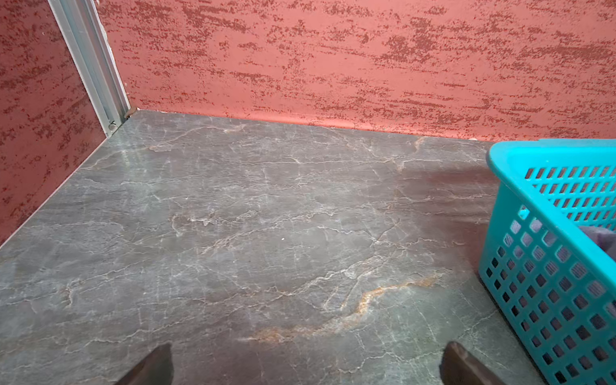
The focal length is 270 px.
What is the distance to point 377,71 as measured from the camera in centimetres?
40.2

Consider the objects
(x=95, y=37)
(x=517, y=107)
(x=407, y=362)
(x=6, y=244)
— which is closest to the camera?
(x=407, y=362)

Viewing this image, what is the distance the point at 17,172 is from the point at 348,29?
0.419 meters

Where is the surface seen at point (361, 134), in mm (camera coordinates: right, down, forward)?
(80, -83, 416)

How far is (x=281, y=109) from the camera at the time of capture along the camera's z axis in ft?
1.442

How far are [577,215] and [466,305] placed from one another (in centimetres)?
14.3

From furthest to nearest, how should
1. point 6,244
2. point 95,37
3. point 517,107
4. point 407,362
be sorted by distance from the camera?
1. point 517,107
2. point 95,37
3. point 6,244
4. point 407,362

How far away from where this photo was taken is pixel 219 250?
24.1 centimetres

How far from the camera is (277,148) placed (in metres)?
0.367

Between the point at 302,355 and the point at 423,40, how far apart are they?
0.390 metres

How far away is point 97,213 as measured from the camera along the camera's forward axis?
0.851 ft

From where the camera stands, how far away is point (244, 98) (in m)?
0.430

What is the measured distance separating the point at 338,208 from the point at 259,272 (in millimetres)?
109

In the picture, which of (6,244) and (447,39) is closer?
(6,244)

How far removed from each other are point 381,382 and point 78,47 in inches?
19.42

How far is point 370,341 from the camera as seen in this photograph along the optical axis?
19.5 cm

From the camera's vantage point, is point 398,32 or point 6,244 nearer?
point 6,244

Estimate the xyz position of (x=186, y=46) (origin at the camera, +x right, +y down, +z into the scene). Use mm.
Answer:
(-170, -191, 386)

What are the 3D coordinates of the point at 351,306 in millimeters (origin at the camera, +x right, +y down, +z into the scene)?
(35, 86, 214)

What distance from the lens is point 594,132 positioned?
1.508 ft

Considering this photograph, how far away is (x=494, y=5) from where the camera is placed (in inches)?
13.79

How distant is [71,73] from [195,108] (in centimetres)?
15.5

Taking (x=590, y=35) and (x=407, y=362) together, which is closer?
(x=407, y=362)
